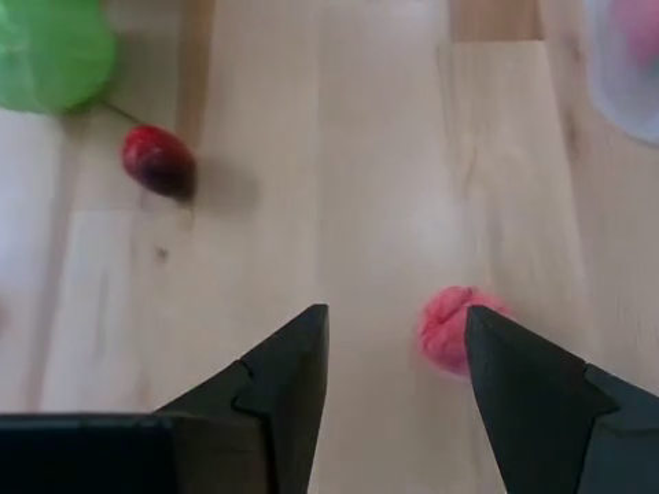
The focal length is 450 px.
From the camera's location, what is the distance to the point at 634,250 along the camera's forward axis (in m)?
0.137

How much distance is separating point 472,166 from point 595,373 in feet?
0.312

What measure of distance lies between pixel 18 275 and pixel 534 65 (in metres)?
0.192

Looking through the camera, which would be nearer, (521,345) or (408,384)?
(521,345)

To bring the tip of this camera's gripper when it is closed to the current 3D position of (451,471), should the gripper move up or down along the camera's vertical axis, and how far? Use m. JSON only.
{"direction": "down", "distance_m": 0.044}

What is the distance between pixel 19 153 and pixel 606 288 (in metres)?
0.204

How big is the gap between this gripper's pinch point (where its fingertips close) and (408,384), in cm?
3.1

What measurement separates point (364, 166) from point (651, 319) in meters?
0.104

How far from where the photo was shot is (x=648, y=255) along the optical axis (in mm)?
136

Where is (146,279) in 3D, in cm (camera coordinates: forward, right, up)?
(14.7, -5.8, -1.0)

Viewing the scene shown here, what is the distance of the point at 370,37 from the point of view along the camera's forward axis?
0.167m

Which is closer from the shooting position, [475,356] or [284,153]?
[475,356]

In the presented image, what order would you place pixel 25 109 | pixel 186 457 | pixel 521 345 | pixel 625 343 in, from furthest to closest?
1. pixel 25 109
2. pixel 625 343
3. pixel 521 345
4. pixel 186 457

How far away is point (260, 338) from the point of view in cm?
13.8

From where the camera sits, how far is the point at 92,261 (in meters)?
0.150

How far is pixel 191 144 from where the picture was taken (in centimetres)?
16.0

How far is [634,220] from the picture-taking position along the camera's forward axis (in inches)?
5.49

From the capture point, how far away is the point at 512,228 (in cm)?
14.2

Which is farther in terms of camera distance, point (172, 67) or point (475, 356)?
point (172, 67)

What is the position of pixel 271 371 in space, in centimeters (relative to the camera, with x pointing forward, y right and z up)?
(7.1, -0.9, -2.0)

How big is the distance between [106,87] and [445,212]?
0.431ft

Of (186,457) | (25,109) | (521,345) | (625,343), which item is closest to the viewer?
(186,457)

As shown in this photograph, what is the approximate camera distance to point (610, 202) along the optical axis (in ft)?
0.466

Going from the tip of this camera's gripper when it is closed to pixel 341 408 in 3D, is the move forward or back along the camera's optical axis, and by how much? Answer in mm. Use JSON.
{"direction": "forward", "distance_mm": 22}

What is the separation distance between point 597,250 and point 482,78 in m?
0.073

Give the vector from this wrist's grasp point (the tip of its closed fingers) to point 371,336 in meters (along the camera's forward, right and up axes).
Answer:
(0.028, -0.006, -0.007)

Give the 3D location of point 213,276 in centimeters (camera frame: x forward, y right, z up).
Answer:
(14.5, -3.7, -0.9)
